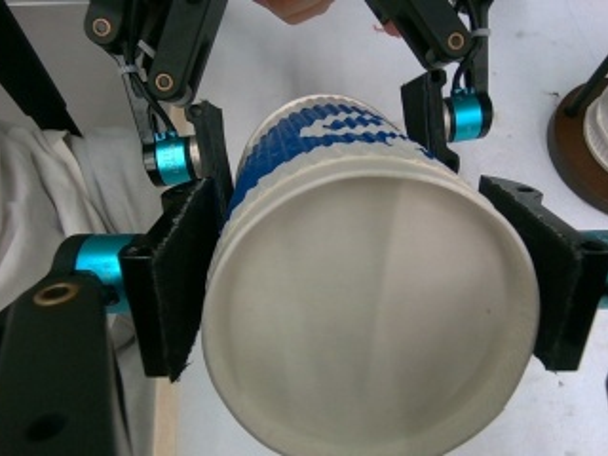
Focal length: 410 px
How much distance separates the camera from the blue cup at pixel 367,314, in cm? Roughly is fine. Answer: about 8 cm
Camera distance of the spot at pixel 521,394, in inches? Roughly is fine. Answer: about 8 in
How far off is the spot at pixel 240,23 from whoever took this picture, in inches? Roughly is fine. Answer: about 13 in
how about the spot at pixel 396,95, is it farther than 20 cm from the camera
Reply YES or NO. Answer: YES
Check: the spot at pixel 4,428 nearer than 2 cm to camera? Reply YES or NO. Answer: NO
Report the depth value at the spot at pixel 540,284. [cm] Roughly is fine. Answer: about 8 cm
